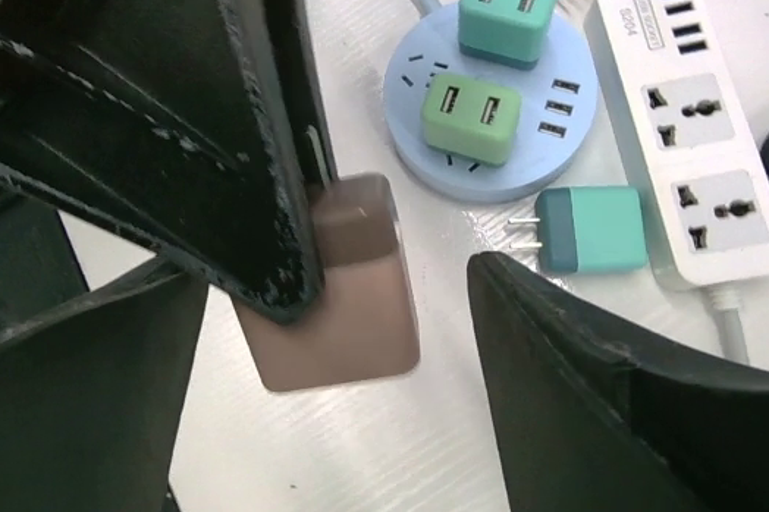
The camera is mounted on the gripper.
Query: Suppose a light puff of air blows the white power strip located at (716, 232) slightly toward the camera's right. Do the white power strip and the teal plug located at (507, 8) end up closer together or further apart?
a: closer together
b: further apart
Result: b
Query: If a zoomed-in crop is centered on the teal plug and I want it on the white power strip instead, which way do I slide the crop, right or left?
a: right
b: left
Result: a
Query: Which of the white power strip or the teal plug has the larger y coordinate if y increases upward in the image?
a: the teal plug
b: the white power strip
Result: a
